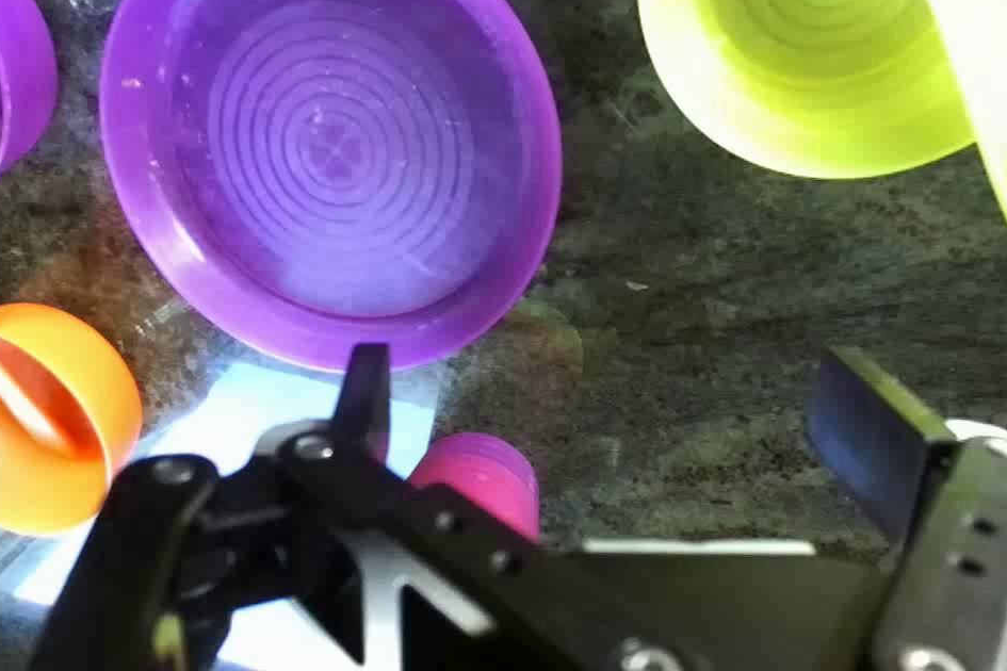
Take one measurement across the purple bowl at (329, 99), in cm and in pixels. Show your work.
True size ≈ 18.3 cm
Opposite edges: (103, 137), (558, 137)
Apparent size = 558 - 103 = 455 px
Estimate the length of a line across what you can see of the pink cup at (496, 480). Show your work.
True size ≈ 5.3 cm
Opposite edges: (428, 449), (538, 500)
Apparent size = √((538 - 428)² + (500 - 449)²) = 121 px
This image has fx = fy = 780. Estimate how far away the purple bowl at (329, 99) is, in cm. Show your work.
Depth = focal length · true size / apparent size = 780 · 18.3 / 455 = 31.4 cm
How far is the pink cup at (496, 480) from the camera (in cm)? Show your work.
Depth = focal length · true size / apparent size = 780 · 5.3 / 121 = 34.2 cm
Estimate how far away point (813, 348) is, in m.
0.31
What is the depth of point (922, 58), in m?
0.25
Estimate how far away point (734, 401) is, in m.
0.32
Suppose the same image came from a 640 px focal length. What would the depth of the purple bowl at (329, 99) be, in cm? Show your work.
Depth = focal length · true size / apparent size = 640 · 18.3 / 455 = 25.7 cm
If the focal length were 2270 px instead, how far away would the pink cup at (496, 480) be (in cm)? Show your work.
Depth = focal length · true size / apparent size = 2270 · 5.3 / 121 = 99.4 cm
